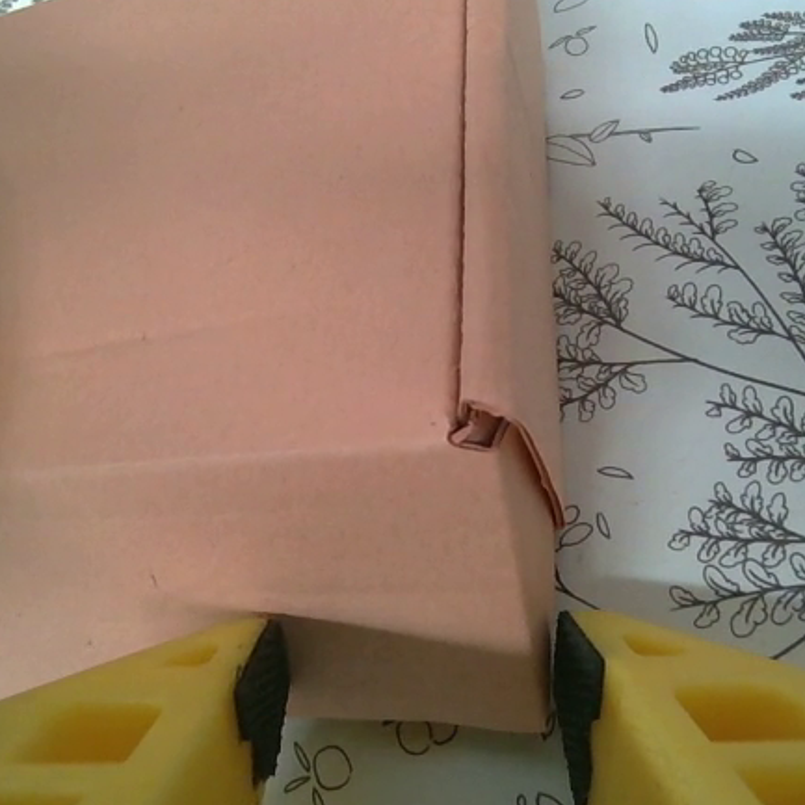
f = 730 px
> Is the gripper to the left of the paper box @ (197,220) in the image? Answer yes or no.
no
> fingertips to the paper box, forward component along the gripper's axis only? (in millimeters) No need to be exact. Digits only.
31
